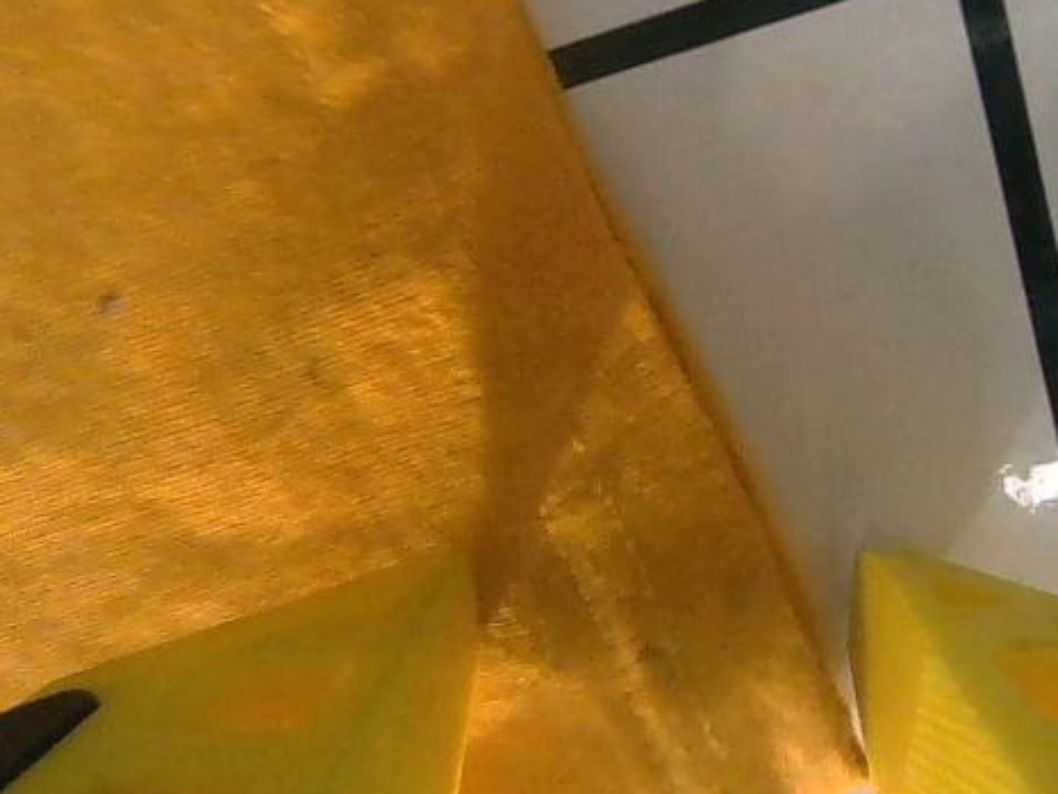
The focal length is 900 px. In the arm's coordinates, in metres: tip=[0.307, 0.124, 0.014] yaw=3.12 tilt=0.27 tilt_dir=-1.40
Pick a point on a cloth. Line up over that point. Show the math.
Cloth: pixel (287, 317)
Going straight down, the gripper lands at: (663, 590)
Offset right in the image ≈ -0.037 m
Offset up in the image ≈ 0.031 m
Image right, in the arm's axes = (cos(yaw), sin(yaw)) = (cos(3.12), sin(3.12)) = (-1.000, 0.022)
Image up, in the arm's axes = (-sin(yaw), cos(yaw)) = (-0.022, -1.000)
Move = offset right * image right + offset up * image up = -0.037 * (-1.000, 0.022) + 0.031 * (-0.022, -1.000) = (0.036, -0.032) m
Target = tip + move = (0.307, 0.124) + (0.036, -0.032) = (0.343, 0.092) m
Distance to move = sqrt(0.036^2 + (-0.032)^2) = 0.048 m
Lined up before moving (within 0.02 m)? 0.048 >= 0.02, so no
